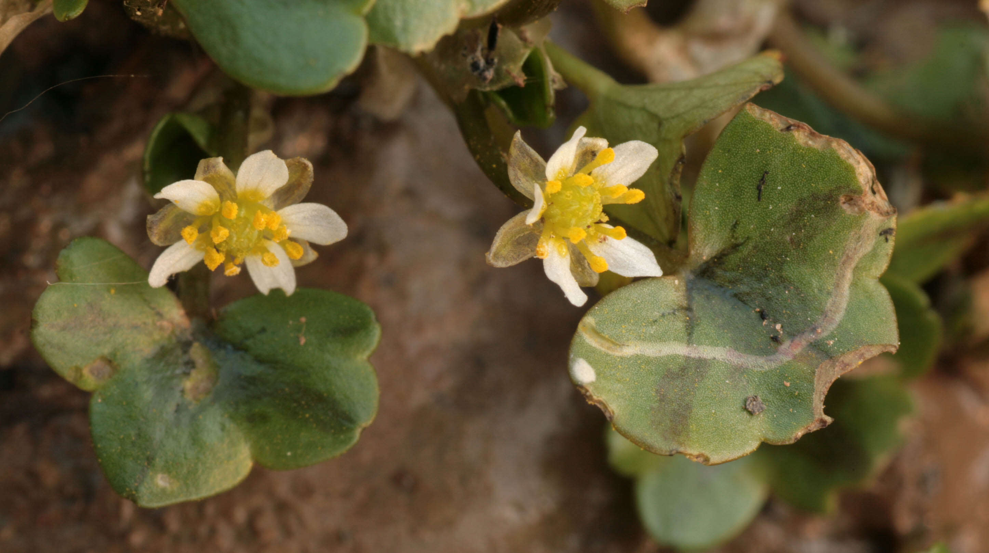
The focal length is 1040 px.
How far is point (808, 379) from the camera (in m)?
0.039
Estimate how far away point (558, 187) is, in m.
0.038
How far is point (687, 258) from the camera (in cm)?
4.2
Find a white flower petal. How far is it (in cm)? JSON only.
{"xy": [626, 256], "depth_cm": 4.0}
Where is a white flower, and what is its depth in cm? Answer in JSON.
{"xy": [242, 220], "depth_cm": 3.9}
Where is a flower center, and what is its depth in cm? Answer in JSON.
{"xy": [583, 211], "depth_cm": 3.9}
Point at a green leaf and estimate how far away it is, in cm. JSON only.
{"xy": [748, 301], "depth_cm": 4.1}
